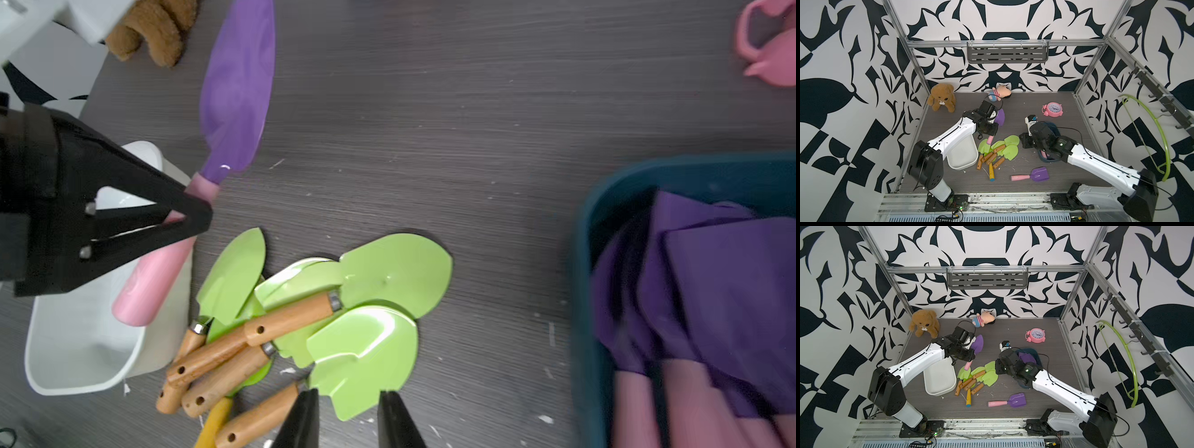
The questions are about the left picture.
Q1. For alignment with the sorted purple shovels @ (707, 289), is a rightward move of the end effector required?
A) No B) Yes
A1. B

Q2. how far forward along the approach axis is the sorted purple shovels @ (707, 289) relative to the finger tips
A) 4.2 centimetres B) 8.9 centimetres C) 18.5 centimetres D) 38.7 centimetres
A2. B

